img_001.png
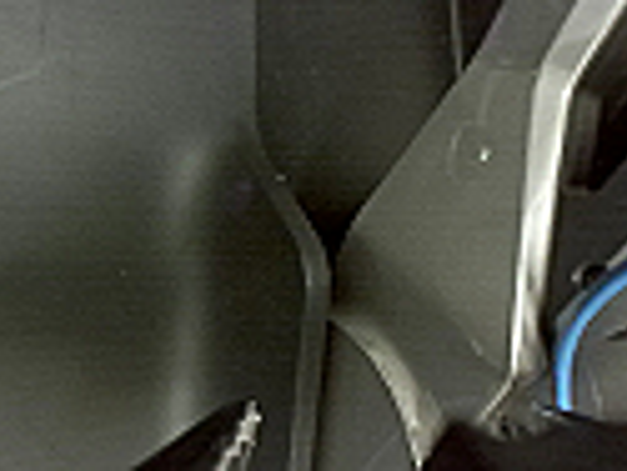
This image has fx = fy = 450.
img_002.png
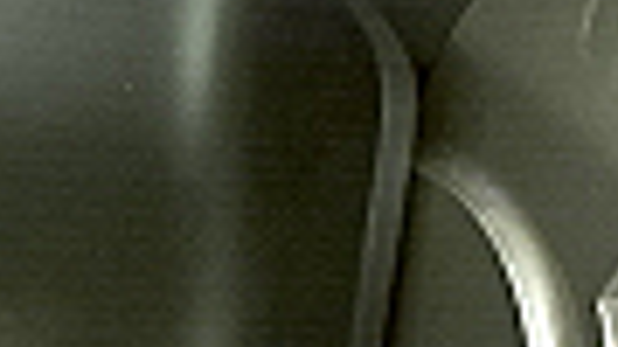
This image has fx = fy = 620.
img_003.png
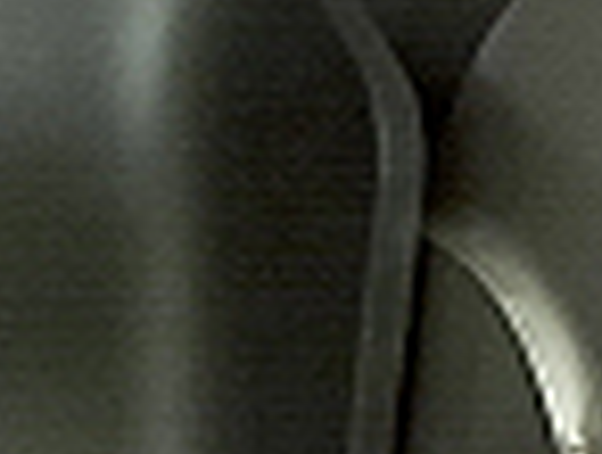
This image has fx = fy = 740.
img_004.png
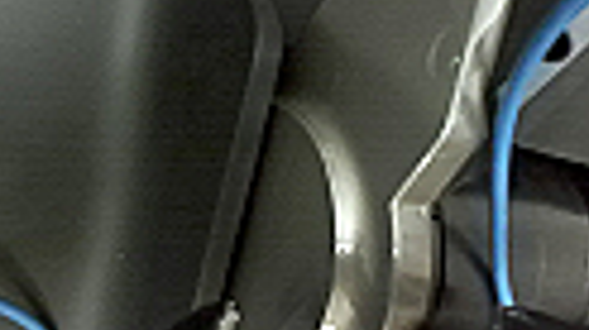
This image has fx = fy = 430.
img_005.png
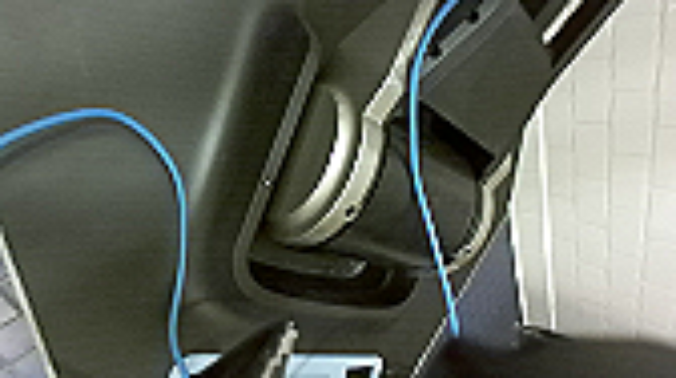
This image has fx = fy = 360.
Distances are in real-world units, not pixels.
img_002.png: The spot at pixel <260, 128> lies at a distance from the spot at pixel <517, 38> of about 6.6 centimetres.
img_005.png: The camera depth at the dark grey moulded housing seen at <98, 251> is 21.1 centimetres.
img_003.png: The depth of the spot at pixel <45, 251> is 15.2 centimetres.
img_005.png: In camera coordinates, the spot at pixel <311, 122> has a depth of 23.8 centimetres.
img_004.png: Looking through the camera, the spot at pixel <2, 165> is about 13.6 centimetres away.
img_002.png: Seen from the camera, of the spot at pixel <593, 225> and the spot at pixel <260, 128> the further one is the spot at pixel <260, 128>.
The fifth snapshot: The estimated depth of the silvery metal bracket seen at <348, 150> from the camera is 21.1 centimetres.
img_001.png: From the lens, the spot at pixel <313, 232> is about 15.5 centimetres away.
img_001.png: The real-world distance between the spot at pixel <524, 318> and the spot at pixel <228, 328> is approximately 9.7 centimetres.
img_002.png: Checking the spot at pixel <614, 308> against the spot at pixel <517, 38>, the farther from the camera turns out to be the spot at pixel <517, 38>.
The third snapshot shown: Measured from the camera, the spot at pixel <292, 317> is 14.9 centimetres away.
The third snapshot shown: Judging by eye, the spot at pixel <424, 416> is 14.5 centimetres from the camera.
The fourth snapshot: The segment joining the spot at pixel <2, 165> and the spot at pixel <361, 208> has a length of 11.5 centimetres.
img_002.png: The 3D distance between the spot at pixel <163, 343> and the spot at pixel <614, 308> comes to 11.2 centimetres.
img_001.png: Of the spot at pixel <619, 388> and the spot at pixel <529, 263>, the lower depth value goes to the spot at pixel <529, 263>.
